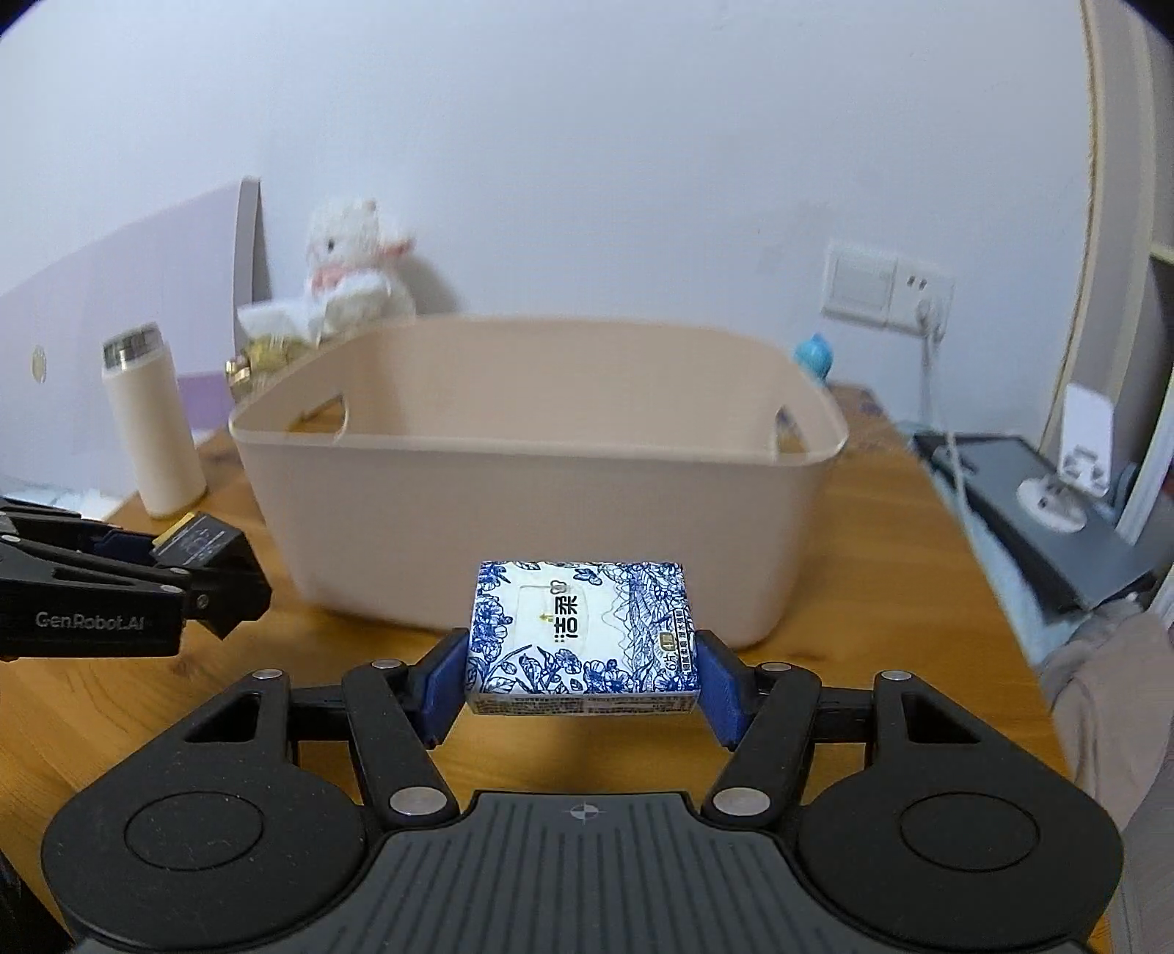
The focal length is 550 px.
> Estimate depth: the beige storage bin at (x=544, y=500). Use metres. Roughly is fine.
0.21
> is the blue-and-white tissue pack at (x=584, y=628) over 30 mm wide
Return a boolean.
true
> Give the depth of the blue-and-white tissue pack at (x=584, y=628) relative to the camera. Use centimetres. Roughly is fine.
13
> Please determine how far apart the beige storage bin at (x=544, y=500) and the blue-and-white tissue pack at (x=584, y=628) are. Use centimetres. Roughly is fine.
8
